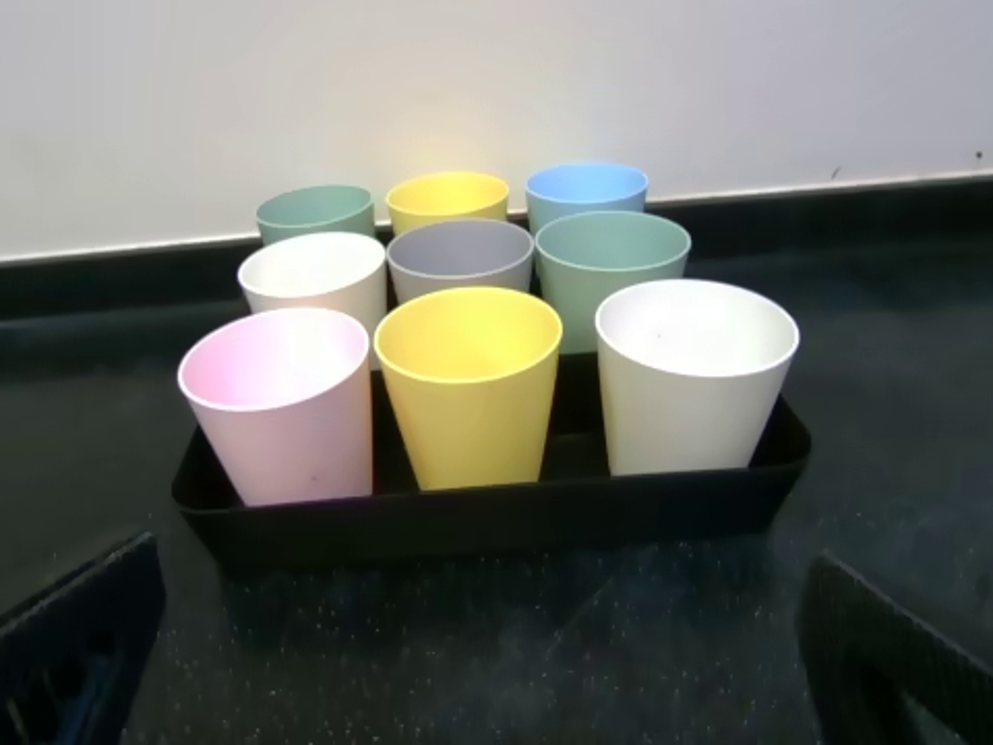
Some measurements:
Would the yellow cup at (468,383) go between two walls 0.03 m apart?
nope

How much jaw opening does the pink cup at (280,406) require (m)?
I'd estimate 0.068 m.

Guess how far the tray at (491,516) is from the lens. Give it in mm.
Somewhere near 266 mm.

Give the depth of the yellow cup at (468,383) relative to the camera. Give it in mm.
The yellow cup at (468,383) sits about 236 mm away.

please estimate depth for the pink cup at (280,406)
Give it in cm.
Estimated at 23.9 cm.

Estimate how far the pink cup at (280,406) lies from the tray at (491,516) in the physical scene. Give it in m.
Best guess: 0.093 m.

